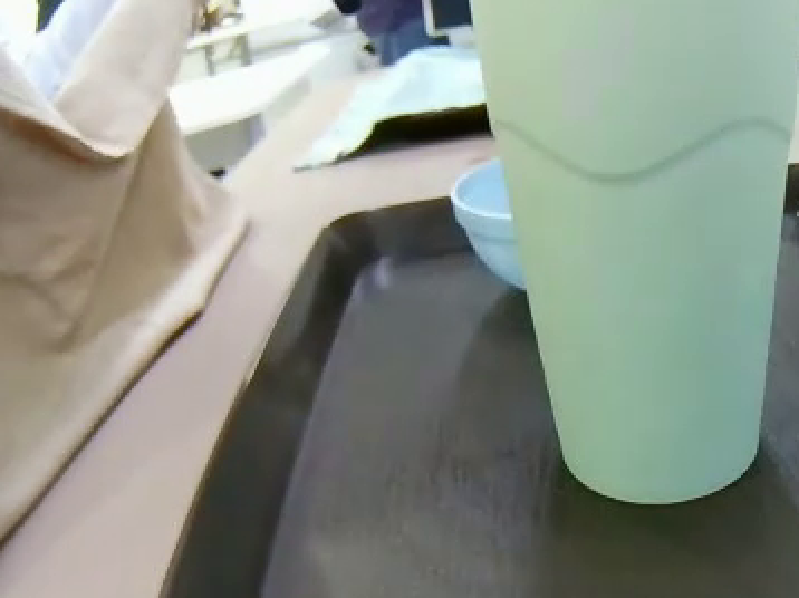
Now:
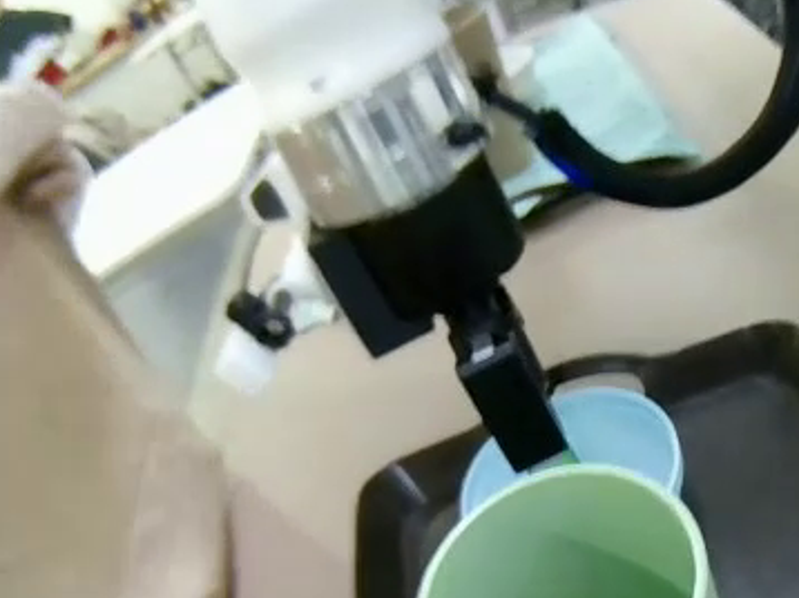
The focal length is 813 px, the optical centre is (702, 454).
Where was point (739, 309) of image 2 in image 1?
hidden
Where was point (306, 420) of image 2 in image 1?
[285, 214]
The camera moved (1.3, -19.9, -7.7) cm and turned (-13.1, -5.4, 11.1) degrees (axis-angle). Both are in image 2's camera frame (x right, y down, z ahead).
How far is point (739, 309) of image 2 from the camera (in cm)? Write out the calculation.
Same point in image 1: hidden, so can't triangulate
Estimated depth ≈ 52.8 cm
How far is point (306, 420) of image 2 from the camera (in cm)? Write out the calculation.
Same point in image 1: (285, 214)
Lens distortion: too large to triangulate
Estimated depth ≈ 55.9 cm
